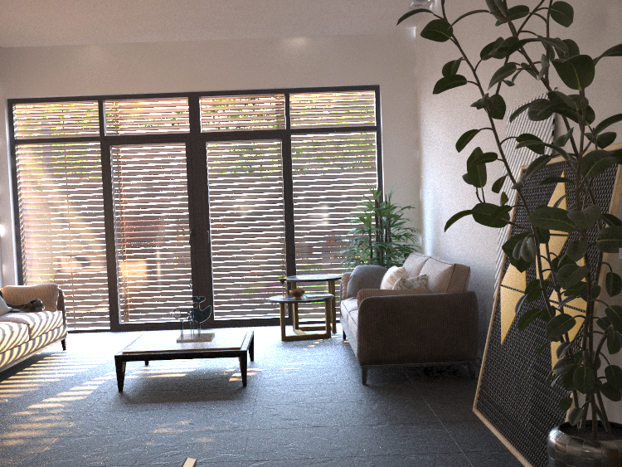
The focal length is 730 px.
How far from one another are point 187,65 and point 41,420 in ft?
16.9

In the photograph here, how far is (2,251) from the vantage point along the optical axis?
8.90m

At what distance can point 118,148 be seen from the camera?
9087 millimetres

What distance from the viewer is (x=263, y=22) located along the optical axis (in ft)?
26.1

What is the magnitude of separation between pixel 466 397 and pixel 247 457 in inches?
73.4

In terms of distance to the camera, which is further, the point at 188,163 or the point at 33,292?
the point at 188,163

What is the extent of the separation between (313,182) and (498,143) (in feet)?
19.3

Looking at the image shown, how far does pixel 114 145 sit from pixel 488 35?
16.5ft

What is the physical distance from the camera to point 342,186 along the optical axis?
9.17 metres

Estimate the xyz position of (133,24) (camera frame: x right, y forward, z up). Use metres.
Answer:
(-1.87, 7.79, 2.20)

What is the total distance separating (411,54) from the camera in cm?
898

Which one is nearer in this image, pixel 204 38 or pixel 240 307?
pixel 204 38

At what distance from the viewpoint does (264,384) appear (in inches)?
229

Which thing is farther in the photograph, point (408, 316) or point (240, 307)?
point (240, 307)

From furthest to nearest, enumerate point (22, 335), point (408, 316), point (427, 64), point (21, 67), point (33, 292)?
point (21, 67), point (427, 64), point (33, 292), point (22, 335), point (408, 316)

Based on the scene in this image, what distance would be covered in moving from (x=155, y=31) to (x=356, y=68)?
7.94 ft

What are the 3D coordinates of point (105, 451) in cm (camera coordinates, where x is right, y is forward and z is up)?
(-120, 421, -127)

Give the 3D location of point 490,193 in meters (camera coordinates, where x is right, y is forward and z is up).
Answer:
(1.42, 5.84, 0.31)

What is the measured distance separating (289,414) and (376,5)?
4.43m

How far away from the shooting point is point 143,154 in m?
9.10

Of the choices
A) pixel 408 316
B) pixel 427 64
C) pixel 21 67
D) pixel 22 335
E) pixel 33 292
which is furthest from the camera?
pixel 21 67

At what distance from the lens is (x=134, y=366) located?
677 cm

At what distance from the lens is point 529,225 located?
14.6ft
